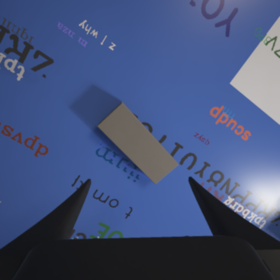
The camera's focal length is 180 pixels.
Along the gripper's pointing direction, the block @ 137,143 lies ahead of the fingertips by 60 millimetres.
